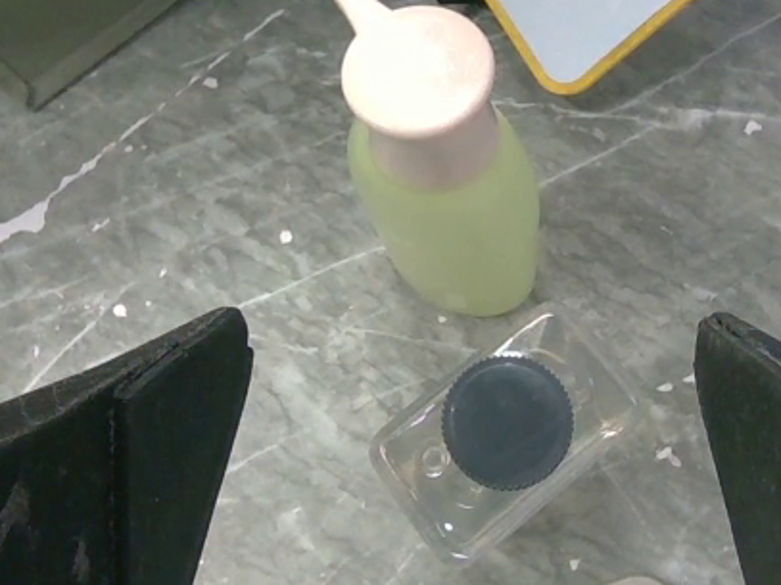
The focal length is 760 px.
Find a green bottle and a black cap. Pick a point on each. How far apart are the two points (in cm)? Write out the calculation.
Green bottle: at (440, 167), depth ~ 24.9 cm
Black cap: at (509, 417), depth ~ 19.9 cm
Difference in the image plane ~ 7.4 cm
Depth difference = 24.9 - 19.9 = 5.0 cm
Total distance = sqrt(difference in the image plane**2 + depth difference**2) = sqrt(7.4**2 + 5.0**2) = 8.9 cm
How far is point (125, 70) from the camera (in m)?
0.451
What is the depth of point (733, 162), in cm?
41.9
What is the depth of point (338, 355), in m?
0.387
